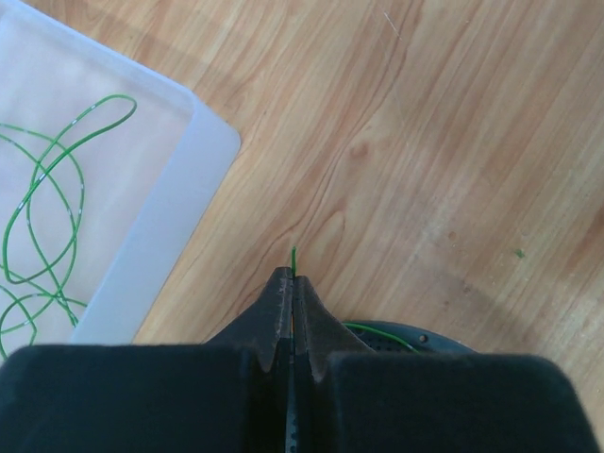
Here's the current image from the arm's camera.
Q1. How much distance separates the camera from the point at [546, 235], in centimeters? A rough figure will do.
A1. Maybe 19 centimeters.

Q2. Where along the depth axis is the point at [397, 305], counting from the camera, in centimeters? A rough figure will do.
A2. About 20 centimeters.

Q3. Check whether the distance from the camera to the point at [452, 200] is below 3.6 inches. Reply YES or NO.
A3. NO

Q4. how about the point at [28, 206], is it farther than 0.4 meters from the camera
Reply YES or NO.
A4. NO

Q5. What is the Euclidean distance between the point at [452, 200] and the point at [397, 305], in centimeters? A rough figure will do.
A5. My estimate is 6 centimeters.

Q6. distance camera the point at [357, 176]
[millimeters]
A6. Approximately 203 millimeters.

